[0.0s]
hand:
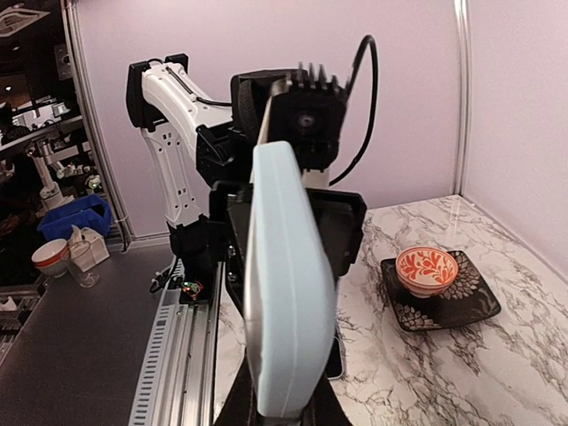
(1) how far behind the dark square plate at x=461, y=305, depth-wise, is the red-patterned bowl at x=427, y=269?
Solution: It's 0.074 m farther away.
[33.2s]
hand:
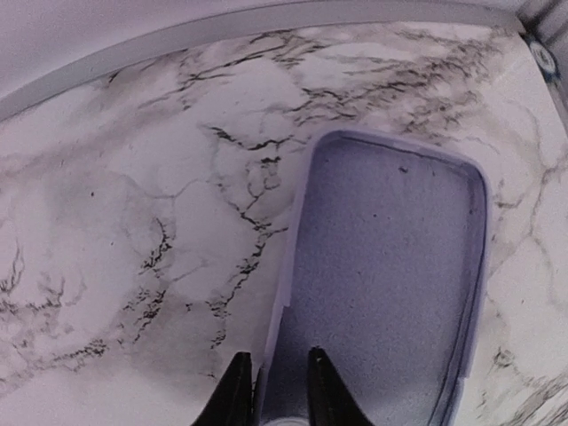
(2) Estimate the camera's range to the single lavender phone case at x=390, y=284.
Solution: Around 0.103 m.
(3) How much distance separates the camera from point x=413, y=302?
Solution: Approximately 0.102 m.
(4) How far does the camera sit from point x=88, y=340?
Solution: Somewhere near 0.100 m.
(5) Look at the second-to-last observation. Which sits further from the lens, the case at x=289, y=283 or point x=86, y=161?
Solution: Point x=86, y=161 is further.
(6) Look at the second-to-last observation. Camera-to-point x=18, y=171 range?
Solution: About 2.470 m.
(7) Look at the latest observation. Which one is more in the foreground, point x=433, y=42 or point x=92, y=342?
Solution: It looks like point x=92, y=342 is nearer.
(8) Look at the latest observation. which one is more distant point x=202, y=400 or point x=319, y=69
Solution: I'd go with point x=319, y=69.
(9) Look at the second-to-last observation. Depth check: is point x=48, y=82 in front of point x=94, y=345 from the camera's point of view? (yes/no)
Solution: No.
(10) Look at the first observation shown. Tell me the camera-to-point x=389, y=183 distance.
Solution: Its depth is about 0.850 m.
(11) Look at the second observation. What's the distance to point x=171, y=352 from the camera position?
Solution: About 0.100 m from the camera.
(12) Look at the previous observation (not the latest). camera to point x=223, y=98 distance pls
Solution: Around 0.705 m.
